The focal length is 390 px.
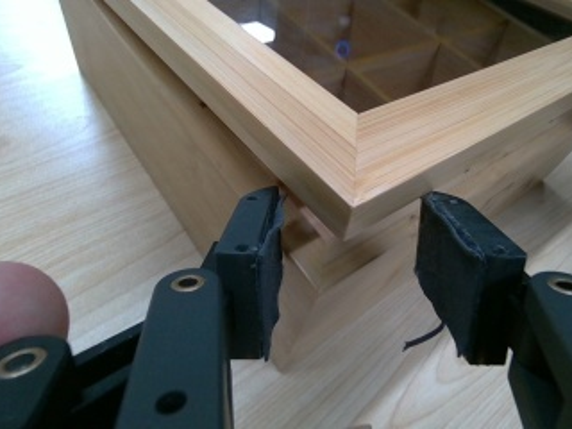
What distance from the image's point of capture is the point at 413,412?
0.16m

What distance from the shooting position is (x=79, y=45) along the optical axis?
0.23m

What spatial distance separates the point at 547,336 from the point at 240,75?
8.6 centimetres

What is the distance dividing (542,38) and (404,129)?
188mm

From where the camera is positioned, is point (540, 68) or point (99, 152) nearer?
point (540, 68)

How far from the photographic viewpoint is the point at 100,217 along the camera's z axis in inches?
7.61

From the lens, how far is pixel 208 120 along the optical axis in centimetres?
12.4

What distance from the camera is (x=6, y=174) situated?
0.656ft

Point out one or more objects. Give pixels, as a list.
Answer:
- glass-paned lid (435, 117)

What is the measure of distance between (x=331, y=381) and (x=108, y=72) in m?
0.18

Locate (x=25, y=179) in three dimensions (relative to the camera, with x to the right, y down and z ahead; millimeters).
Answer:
(-128, -17, 200)

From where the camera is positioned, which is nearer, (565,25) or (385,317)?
(385,317)

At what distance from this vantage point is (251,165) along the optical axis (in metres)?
0.11

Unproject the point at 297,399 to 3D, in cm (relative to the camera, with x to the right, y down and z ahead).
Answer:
(0.5, 7.4, 15.5)

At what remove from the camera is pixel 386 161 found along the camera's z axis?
82 millimetres

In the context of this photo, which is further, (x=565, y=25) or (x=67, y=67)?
(x=67, y=67)

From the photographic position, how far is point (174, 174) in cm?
17.6

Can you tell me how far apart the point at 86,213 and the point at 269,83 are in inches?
5.33
